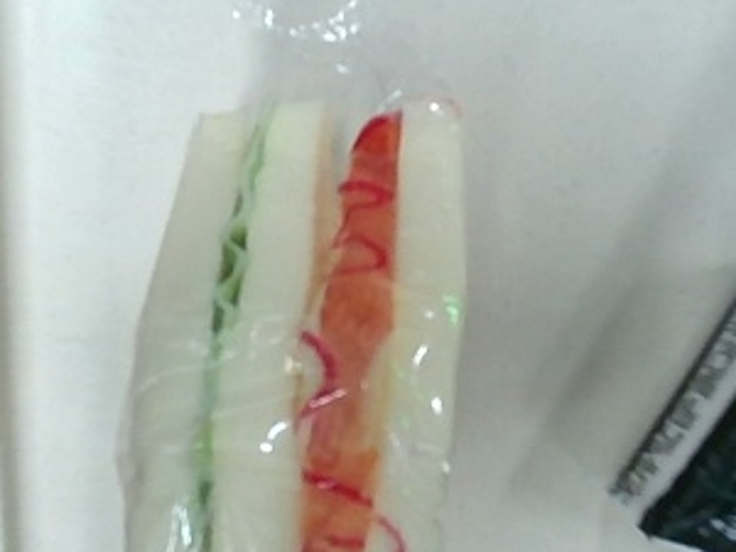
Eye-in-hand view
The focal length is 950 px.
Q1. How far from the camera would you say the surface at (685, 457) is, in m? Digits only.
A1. 0.236

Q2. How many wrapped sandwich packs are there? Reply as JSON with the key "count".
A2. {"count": 1}

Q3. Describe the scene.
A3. A sandwich in clear plastic wrap lies on a plain, pale surface, with green and orange-red fillings showing between the bread. Part of a dark object with a pale, patterned edge is visible at the lower right.

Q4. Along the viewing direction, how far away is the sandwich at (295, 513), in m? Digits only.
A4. 0.126

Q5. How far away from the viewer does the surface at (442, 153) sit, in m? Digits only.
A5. 0.170

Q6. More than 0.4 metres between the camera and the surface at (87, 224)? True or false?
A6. False.

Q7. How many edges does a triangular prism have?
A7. A triangular prism has nine edges.

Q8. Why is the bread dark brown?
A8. It isn't; the bread is white.

